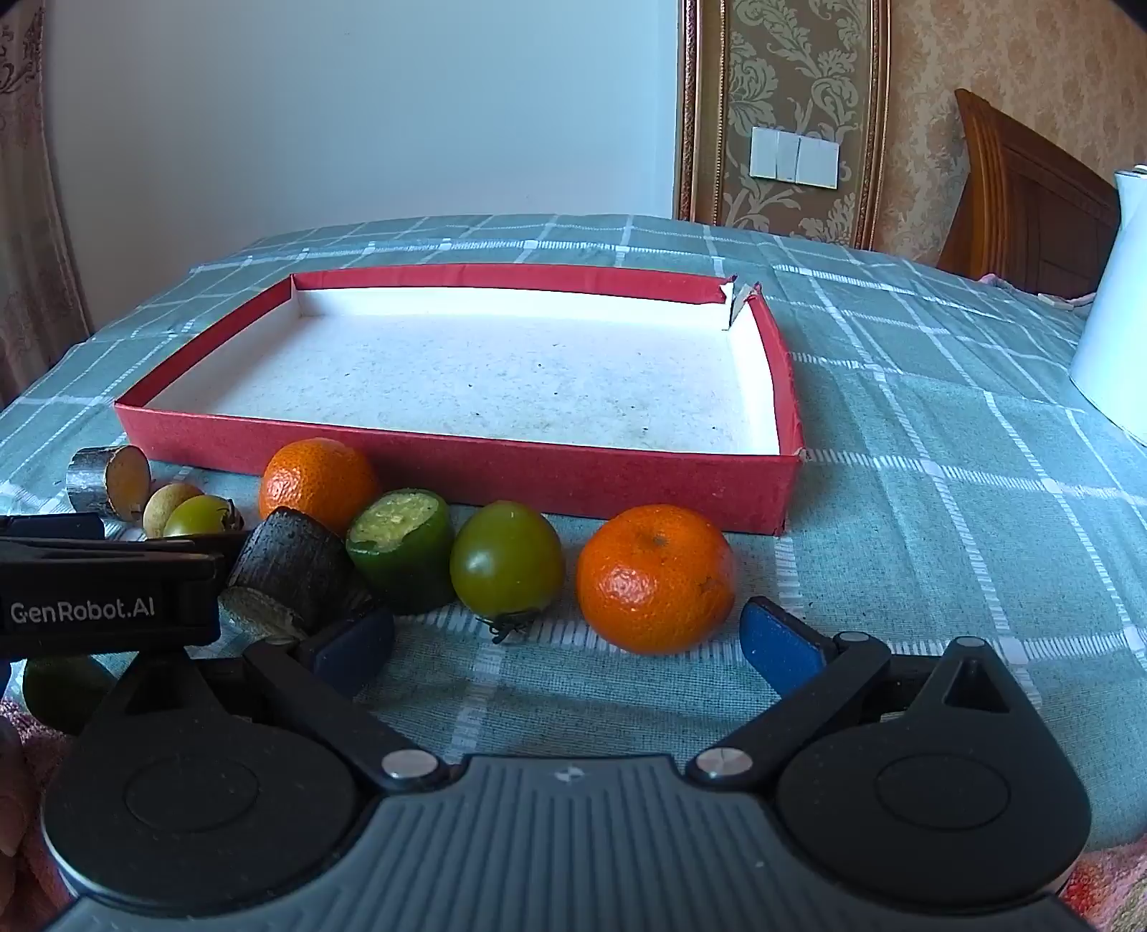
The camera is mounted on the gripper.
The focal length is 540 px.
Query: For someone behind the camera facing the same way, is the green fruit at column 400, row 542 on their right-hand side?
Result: no
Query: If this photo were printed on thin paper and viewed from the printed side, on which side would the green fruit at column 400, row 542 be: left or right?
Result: left
